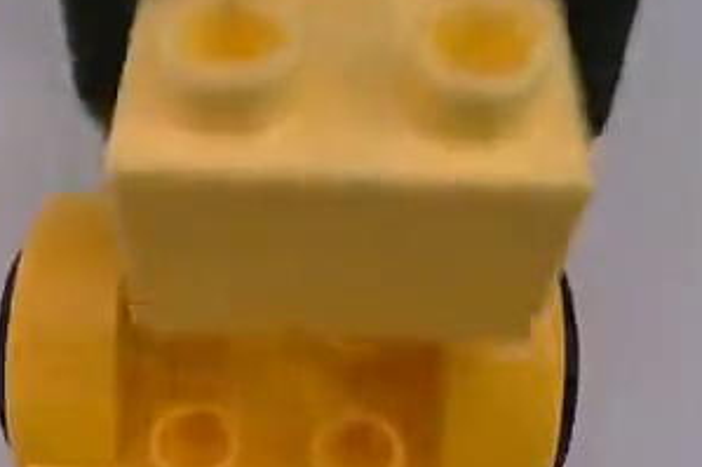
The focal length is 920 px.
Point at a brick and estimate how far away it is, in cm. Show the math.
Position in the image: (346, 245)
Edges: (116, 106), (583, 106)
Apparent span = 583 - 116 = 467 px
True span ≈ 3.2 cm
Depth = focal length × true span / apparent span = 920 × 3.2 / 467 = 6.3 cm
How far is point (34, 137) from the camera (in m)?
0.150
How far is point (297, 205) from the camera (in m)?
0.063
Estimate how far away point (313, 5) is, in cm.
6.9
